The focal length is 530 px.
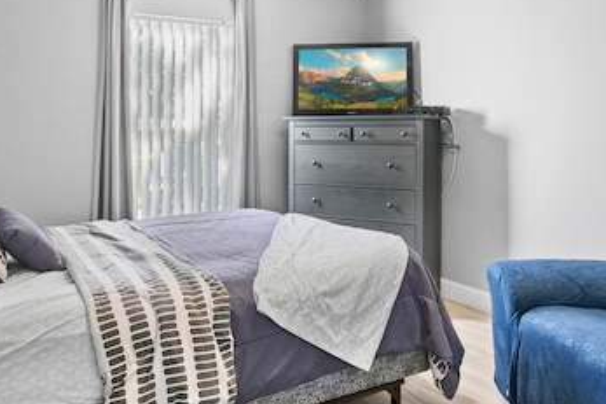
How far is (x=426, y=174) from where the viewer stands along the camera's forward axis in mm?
3897

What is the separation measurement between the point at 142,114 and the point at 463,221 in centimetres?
258

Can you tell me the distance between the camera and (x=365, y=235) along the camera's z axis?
8.33 feet

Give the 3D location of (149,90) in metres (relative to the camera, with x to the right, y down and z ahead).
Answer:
(-1.19, -0.87, 3.97)

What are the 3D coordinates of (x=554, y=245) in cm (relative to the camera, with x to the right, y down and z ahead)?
(160, 26, 349)

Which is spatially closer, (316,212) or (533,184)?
(533,184)

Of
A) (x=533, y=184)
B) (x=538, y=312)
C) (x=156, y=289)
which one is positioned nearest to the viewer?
(x=156, y=289)

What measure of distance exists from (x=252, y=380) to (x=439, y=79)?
3034 millimetres

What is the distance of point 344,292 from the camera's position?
231cm

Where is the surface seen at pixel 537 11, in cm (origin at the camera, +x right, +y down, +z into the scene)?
(155, -127, 345)

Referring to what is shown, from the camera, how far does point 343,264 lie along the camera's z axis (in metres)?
2.32

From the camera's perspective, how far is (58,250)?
247cm

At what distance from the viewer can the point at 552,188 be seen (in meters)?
3.47

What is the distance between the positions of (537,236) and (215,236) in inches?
84.2

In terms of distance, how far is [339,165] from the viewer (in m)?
4.11

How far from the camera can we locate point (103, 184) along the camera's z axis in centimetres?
378

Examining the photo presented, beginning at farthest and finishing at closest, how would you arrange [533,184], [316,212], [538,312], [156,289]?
[316,212] → [533,184] → [538,312] → [156,289]

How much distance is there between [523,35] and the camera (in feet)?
11.7

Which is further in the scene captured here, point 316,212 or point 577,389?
point 316,212

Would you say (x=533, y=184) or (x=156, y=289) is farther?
(x=533, y=184)

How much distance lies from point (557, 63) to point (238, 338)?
2.66 metres

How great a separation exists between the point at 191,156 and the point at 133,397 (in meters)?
2.55

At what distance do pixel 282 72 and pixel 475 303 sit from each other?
94.9 inches
